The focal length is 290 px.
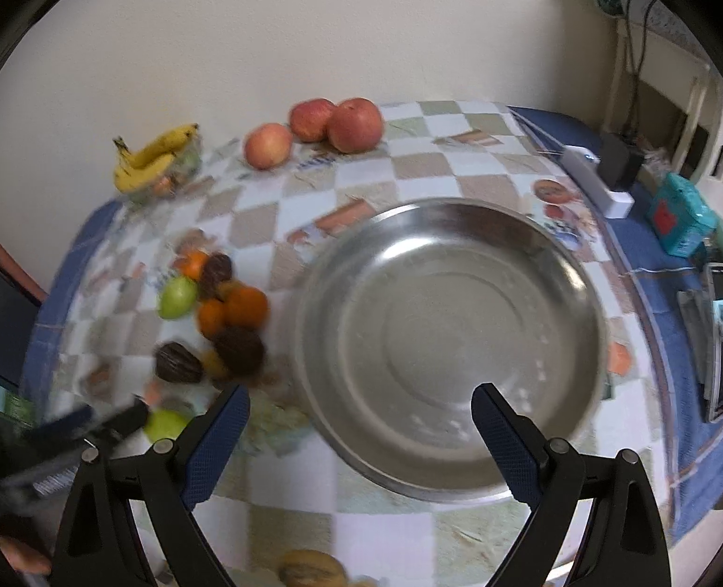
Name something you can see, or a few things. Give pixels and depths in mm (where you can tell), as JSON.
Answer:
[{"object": "steel plate", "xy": [450, 340], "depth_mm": 206}, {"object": "brownish fruit", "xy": [314, 573]}]

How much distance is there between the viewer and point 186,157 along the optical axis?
401 mm

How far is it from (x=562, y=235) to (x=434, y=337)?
17.5 cm

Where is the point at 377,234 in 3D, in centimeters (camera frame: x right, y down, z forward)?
(1.3, -5.1, 24.2)

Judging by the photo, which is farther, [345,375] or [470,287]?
[470,287]

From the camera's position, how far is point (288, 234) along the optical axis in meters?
0.289

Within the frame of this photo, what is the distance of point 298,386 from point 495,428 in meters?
0.126

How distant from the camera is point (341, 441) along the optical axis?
5.93 inches

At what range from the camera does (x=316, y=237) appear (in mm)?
279

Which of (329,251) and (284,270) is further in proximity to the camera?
(284,270)

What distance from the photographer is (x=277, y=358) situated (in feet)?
0.725

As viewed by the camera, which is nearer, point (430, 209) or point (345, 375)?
point (345, 375)

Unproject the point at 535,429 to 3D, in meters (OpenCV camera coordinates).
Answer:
(0.055, 0.042, 0.071)

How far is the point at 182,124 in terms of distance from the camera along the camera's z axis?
16.41 inches

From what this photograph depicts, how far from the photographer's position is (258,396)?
0.205m

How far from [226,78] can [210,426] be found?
546mm

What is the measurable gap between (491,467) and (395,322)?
12.9 centimetres

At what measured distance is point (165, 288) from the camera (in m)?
0.241
